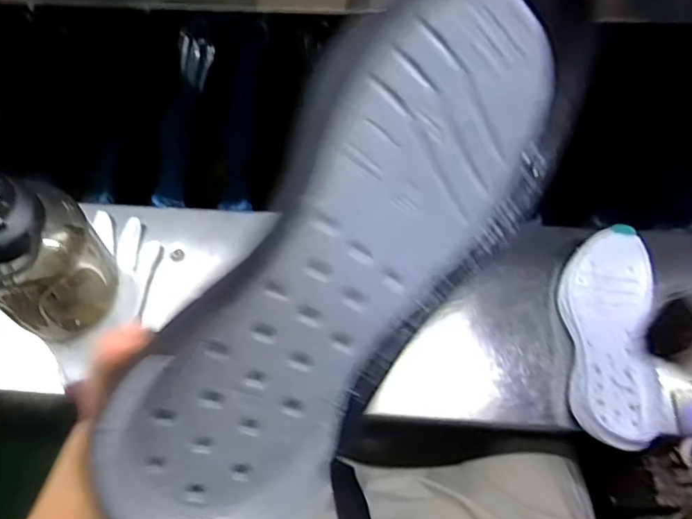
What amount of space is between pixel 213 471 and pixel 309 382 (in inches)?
2.43

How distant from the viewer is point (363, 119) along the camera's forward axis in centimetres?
26.7

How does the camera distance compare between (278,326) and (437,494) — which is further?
(437,494)

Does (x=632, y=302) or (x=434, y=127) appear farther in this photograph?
(x=632, y=302)

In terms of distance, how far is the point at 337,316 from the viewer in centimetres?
26.9

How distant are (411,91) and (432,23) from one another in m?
0.031

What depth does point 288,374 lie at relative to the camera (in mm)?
263

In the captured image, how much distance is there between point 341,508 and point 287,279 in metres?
0.382

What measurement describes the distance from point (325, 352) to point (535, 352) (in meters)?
0.439

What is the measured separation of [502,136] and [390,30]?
0.268 ft

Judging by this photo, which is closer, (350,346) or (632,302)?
(350,346)

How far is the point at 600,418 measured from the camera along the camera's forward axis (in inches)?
23.52

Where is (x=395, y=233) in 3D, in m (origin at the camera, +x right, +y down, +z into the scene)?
(0.023, -0.013, 0.282)

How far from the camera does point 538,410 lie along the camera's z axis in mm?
611

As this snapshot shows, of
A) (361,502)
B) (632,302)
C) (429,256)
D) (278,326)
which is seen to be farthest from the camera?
(632,302)

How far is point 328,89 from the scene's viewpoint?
0.251 metres

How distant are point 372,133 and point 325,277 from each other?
0.073 meters

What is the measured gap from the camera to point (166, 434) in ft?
0.800

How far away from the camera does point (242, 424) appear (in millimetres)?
258

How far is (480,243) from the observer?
0.298 meters

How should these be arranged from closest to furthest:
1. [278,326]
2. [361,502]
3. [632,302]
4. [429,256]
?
[278,326], [429,256], [361,502], [632,302]

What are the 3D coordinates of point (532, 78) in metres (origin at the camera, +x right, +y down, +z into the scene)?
(0.089, -0.089, 0.290)

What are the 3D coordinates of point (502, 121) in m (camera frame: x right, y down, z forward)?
(0.077, -0.069, 0.293)
